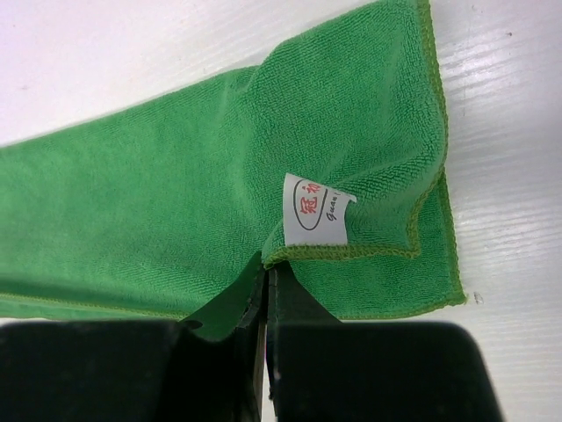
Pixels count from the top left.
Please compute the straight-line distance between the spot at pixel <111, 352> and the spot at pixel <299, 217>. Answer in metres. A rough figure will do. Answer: 0.11 m.
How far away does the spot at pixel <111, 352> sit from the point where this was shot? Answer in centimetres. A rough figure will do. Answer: 3 cm.
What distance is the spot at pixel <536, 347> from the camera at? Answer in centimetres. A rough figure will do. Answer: 18 cm.
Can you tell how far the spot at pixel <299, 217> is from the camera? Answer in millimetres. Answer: 135 mm.
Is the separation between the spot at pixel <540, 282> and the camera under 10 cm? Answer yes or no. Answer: No.
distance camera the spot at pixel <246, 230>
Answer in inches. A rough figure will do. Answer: 8 in.
